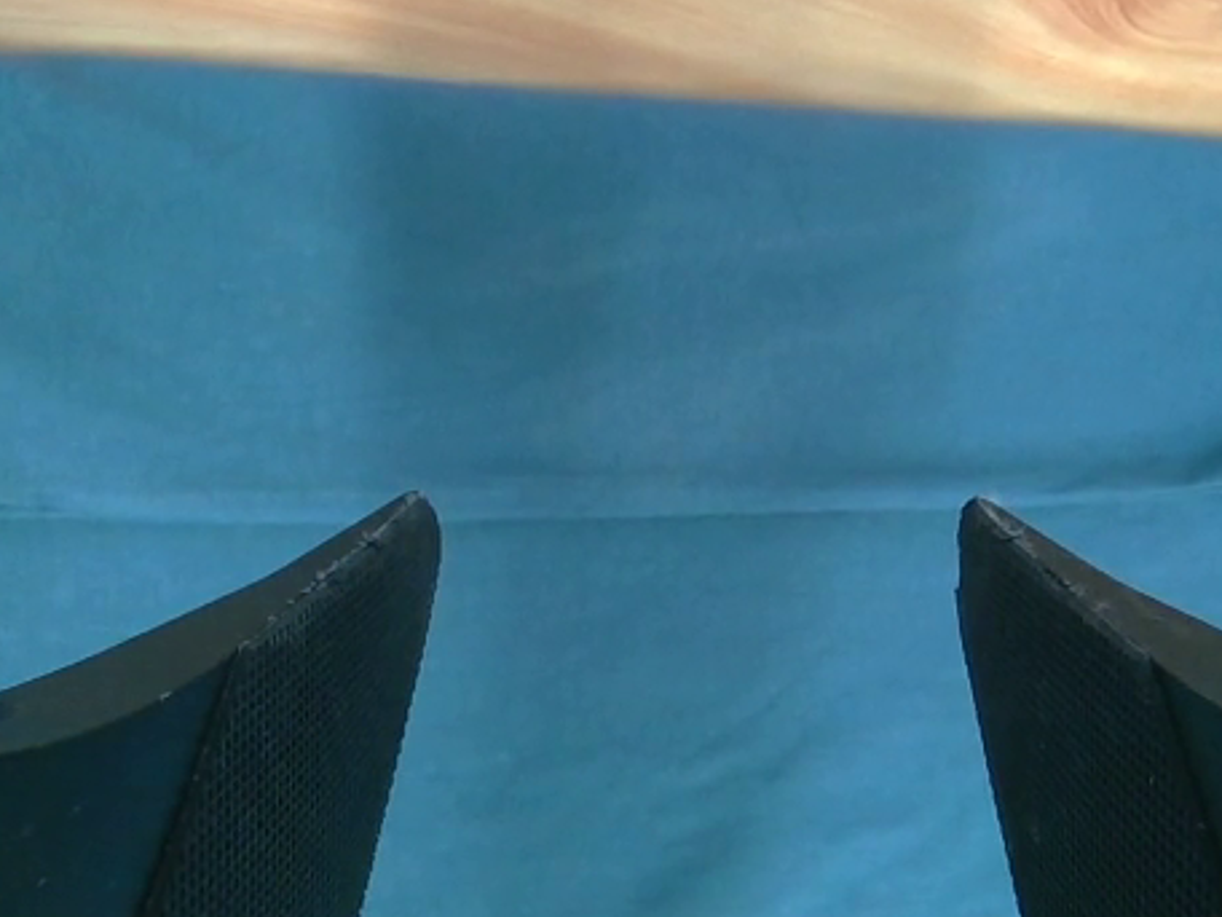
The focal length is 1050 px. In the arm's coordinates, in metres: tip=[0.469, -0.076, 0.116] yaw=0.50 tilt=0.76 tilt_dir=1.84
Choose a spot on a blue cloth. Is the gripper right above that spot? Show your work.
Blue cloth: at (698, 363)
Where the gripper would land: (604, 419)
Error right in the picture ~ 0.022 m
Error up in the picture ~ 0.013 m
Picture right, in the arm's axes = (cos(yaw), sin(yaw)) = (cos(0.50), sin(0.50)) = (0.878, 0.479)
Picture up, in the arm's axes = (-sin(yaw), cos(yaw)) = (-0.479, 0.878)
Move = error right * picture right + error up * picture up = 0.022 * (0.878, 0.479) + 0.013 * (-0.479, 0.878) = (0.013, 0.022) m
Target = tip + move = (0.469, -0.076) + (0.013, 0.022) = (0.482, -0.054) m
Distance to move = sqrt(0.013**2 + 0.022**2) = 0.026 m
Lined up (within 0.02 m)? 0.026 >= 0.02, so no
